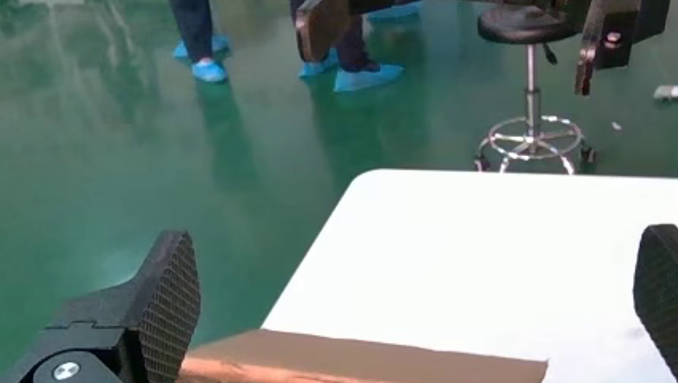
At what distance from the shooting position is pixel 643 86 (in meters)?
2.866

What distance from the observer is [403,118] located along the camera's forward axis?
2932 mm

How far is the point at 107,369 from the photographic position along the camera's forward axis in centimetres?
10.7

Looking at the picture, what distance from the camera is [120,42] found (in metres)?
4.231

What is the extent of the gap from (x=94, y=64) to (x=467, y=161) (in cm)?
238.2

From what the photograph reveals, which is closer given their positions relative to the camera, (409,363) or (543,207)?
(409,363)

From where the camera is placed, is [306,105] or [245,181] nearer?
[245,181]

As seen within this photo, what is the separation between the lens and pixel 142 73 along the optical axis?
12.280 ft

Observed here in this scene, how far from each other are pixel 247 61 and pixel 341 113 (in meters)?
0.925

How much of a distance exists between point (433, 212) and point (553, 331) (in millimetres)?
331

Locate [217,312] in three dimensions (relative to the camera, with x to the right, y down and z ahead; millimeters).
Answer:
(-349, 349, 2007)

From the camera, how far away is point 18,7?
5.134 metres

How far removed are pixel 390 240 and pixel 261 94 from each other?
7.761ft

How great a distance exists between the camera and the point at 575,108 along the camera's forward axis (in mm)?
2736

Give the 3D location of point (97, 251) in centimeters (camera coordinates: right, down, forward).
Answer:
(-80.5, 20.4, 235.1)

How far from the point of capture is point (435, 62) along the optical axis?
11.219 ft

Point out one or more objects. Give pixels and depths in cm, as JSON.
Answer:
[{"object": "white platform", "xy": [521, 250], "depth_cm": 100.5}, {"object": "box", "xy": [377, 375], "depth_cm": 46.3}]

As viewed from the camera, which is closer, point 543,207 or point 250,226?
point 543,207
